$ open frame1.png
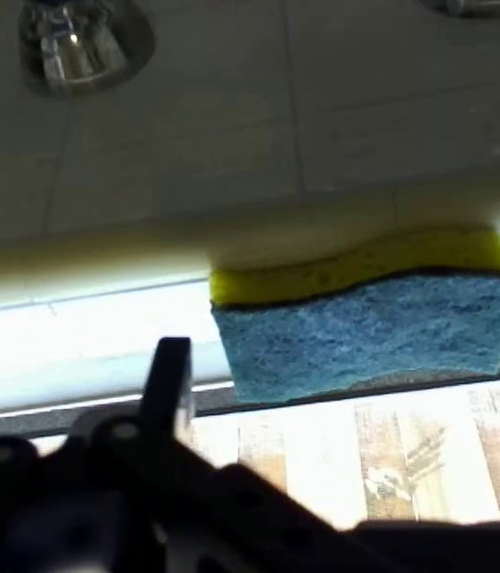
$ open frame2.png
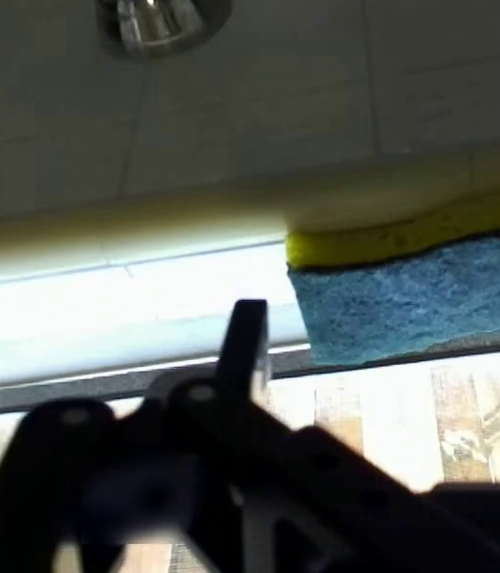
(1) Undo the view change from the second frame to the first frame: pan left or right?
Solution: Left
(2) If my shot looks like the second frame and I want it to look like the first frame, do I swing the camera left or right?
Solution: Right
